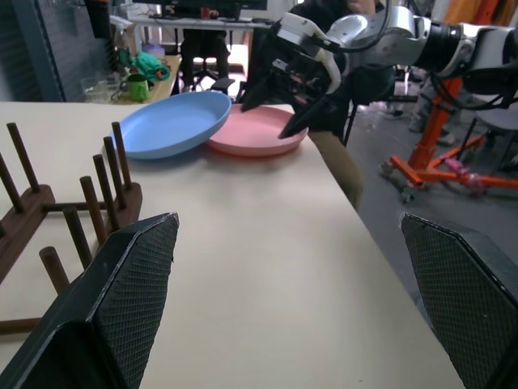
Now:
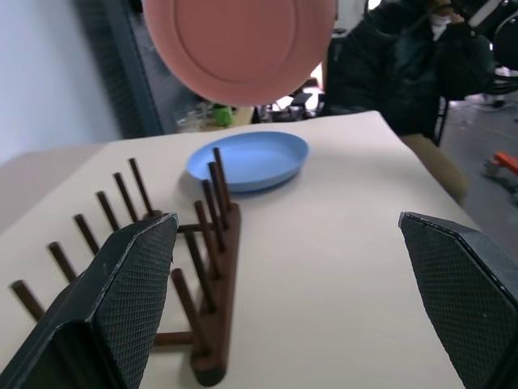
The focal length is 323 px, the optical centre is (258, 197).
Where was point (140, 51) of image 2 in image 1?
[39, 0]
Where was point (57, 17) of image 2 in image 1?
out of view
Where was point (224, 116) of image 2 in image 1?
[140, 91]
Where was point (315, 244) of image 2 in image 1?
[214, 229]
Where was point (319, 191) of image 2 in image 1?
[225, 177]
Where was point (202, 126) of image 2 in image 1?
[114, 99]
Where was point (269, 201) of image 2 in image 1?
[173, 183]
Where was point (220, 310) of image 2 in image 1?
hidden
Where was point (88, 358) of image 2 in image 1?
on the gripper
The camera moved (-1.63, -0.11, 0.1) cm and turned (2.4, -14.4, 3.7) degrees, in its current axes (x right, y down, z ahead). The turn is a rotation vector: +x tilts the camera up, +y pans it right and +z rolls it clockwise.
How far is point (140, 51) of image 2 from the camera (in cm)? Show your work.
Match in image 1: (39, 0)
Lens distortion: small
With the camera's turn undone = (39, 0) rotated by (-2.4, 14.4, -3.7) degrees = (136, 51)
Shift in x = 136 - 140 = -4 px, too small to triangulate
Depth by eye ≈ 95.4 cm
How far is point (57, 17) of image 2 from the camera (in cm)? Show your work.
Match in image 1: out of view, so can't triangulate
Depth by eye ≈ 90.5 cm
